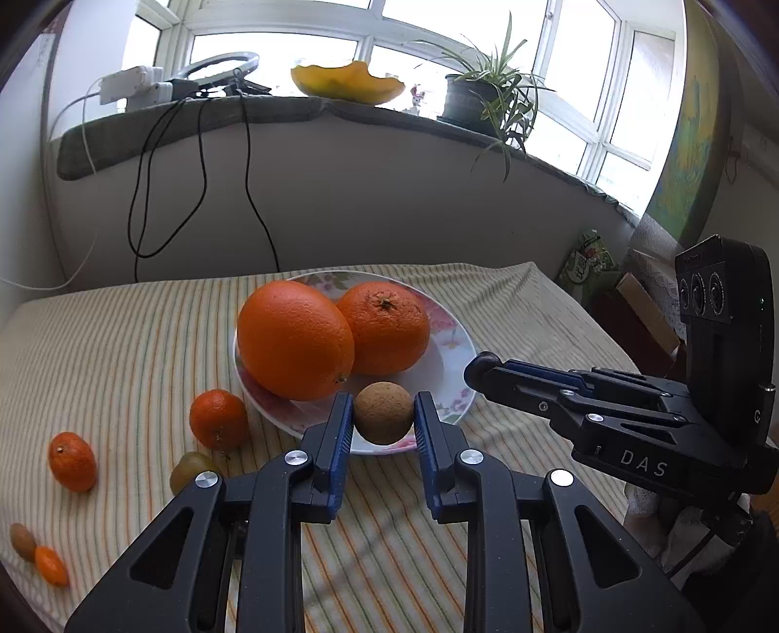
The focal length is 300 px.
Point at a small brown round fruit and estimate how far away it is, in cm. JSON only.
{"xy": [382, 405], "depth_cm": 10.9}
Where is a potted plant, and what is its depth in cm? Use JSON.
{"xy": [493, 100], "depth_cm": 36.3}
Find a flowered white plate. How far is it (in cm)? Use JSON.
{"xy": [436, 372], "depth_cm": 22.4}
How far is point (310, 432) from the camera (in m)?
0.092
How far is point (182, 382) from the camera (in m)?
0.182
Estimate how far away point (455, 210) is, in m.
0.516
